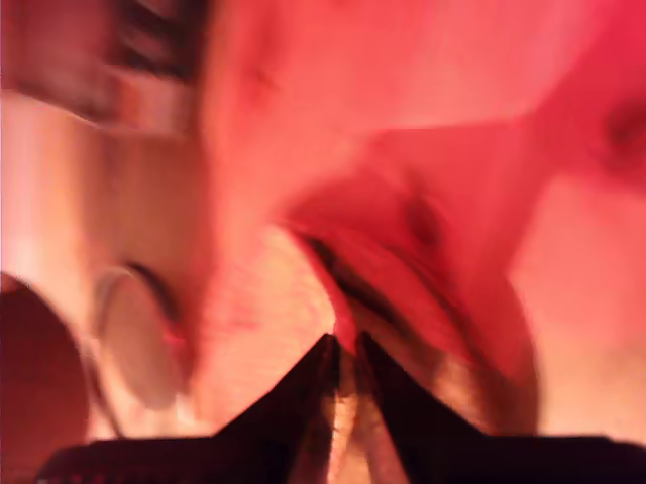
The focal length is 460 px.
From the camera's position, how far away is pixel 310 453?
89 millimetres

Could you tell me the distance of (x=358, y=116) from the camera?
22.3 cm

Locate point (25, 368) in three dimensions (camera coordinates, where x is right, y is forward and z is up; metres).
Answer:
(-0.208, 0.309, -0.079)

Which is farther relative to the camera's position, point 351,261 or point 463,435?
point 351,261

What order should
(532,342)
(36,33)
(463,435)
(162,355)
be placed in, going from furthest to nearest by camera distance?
1. (162,355)
2. (36,33)
3. (532,342)
4. (463,435)

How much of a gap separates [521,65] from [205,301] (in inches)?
10.34

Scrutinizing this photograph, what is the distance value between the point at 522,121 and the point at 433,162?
40mm

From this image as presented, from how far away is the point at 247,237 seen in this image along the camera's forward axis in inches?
11.69

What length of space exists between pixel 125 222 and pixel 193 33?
18.8 centimetres

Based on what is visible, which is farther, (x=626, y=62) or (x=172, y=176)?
(x=172, y=176)

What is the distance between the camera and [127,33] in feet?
0.92

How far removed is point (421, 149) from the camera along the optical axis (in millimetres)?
201

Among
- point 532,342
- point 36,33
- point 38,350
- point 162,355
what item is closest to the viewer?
point 532,342

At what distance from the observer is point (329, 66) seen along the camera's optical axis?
23.1 centimetres

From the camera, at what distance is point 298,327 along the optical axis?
19.5 centimetres

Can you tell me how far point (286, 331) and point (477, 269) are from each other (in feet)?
0.28

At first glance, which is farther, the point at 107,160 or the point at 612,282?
the point at 107,160

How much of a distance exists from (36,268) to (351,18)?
0.58m

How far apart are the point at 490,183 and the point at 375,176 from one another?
0.06 m

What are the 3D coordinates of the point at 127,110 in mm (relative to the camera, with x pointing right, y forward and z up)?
(-137, 305, 94)

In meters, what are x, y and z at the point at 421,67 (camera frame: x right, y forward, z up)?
(0.037, 0.197, 0.079)

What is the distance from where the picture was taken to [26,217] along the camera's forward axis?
60.9cm

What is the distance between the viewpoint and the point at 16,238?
0.66m
